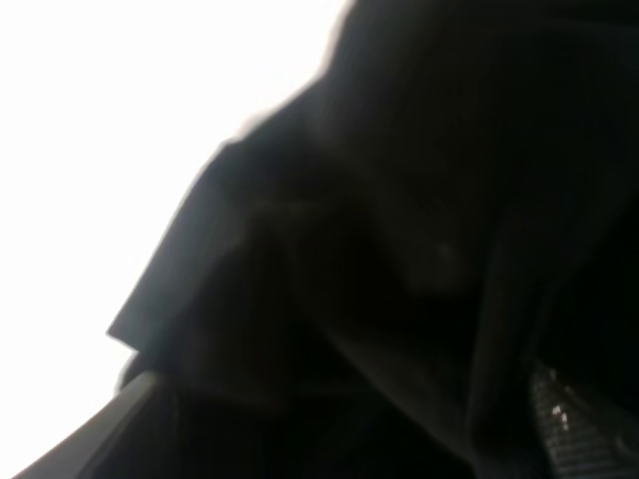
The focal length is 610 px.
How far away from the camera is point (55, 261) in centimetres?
26.3

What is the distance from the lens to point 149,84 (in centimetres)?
22.7

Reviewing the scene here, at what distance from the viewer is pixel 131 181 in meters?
0.24

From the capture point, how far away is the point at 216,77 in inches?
8.67

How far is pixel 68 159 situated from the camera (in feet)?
0.80

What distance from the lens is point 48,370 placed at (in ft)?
0.94

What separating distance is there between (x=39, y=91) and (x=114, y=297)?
8.9 centimetres

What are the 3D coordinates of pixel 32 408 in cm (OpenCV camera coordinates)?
(-13.8, 8.3, 29.6)

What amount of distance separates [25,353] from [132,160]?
0.12 meters

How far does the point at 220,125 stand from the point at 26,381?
0.537 feet

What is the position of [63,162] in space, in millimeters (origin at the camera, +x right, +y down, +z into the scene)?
(-102, -30, 245)

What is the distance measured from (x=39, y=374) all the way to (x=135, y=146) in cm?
12.7

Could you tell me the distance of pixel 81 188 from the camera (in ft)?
0.81

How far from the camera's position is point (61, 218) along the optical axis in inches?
10.03

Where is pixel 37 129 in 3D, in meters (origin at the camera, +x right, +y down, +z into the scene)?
(-0.111, -0.042, 0.243)

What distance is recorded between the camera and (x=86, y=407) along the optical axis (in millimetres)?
288

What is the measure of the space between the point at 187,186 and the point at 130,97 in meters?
0.04

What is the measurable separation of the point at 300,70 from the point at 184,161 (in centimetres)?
5.8
